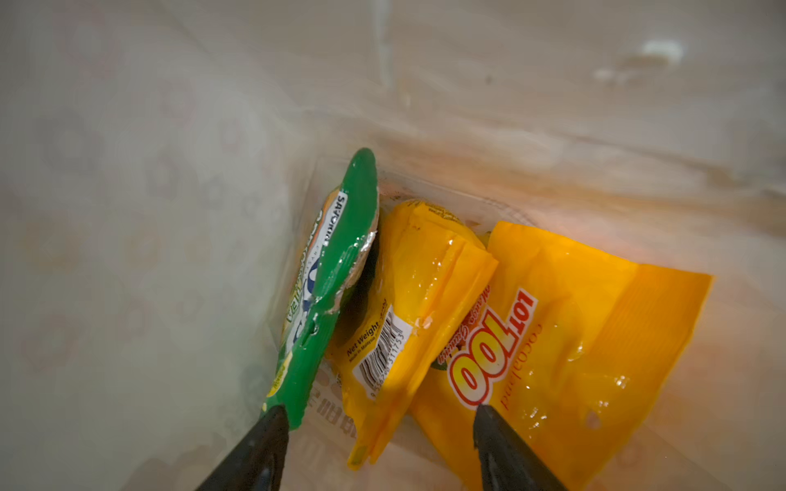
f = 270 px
Question: Turned a quarter turn clockwise, would the wide yellow packet near 563,350 sit above the green packet near 345,224 in the picture?
A) no
B) yes
Answer: A

Question: When swapping the wide yellow packet near 563,350 and the green packet near 345,224, which object travels toward the right of the frame: the green packet near 345,224 or the wide yellow packet near 563,350?
A) the wide yellow packet
B) the green packet
Answer: B

